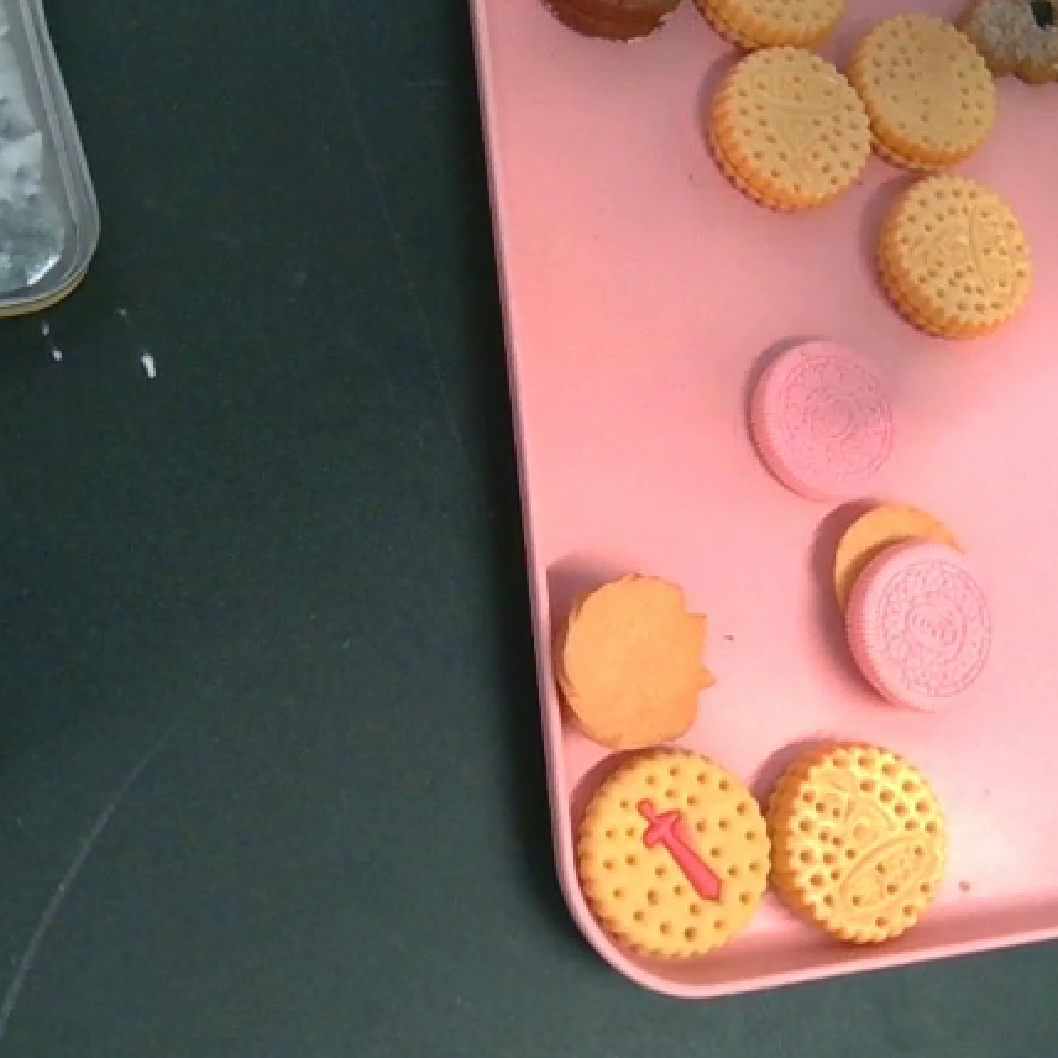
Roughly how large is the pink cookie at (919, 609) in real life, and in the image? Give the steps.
Actual size ~ 4.3 cm
Endpoints: (919, 542), (919, 708)
Size in pixels = 708 - 542 = 166 px
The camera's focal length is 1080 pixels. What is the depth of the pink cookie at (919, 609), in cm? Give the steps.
Depth = focal length * actual size / size in pixels = 1080 * 4.3 / 166 = 28.0 cm
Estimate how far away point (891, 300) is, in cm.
30.6
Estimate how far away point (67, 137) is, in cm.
25.1
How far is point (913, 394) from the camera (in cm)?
30.3
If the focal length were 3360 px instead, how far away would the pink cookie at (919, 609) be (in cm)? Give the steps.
Depth = focal length * actual size / size in pixels = 3360 * 4.3 / 166 = 87.0 cm
